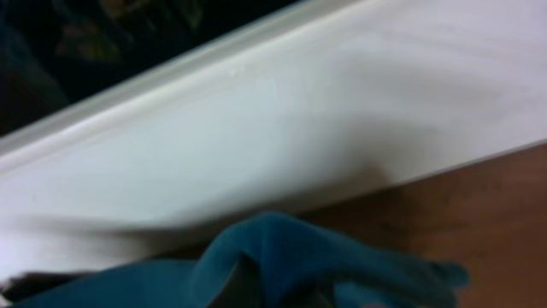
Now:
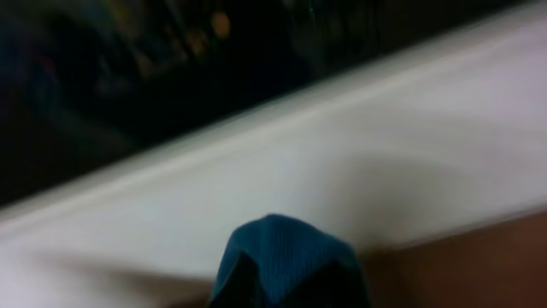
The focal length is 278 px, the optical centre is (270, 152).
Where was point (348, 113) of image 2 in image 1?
[333, 30]
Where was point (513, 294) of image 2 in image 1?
[492, 225]
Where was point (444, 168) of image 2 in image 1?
[437, 99]
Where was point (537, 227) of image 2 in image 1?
[523, 160]
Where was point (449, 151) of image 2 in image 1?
[445, 77]
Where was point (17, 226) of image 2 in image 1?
out of view
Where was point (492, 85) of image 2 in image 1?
out of view
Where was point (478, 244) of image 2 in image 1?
[463, 179]
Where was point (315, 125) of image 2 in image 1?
[295, 46]
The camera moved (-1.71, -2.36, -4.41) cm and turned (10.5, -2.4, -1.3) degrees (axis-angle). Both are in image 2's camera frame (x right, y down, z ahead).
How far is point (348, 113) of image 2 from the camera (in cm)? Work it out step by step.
Match in image 1: (333, 30)
Lens distortion: small
Without the rotation = (333, 30) rotated by (-10.5, 2.4, 1.3) degrees = (343, 87)
Shift in y = 87 − 113 = -26 px
Pixels from centre = 87 − 152 = -65 px
Depth = (focal length × move down − pixels from centre × move ahead) ÷ shift = (278 × (-2.36) − (-65) × (-4.41)) ÷ (-26) = (-656.08 − 286.65) ÷ (-26) = -942.73 ÷ (-26) = 36.3 cm
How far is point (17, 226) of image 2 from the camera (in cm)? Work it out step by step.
Match in image 1: out of view, so can't triangulate
Estimated depth ≈ 45.9 cm
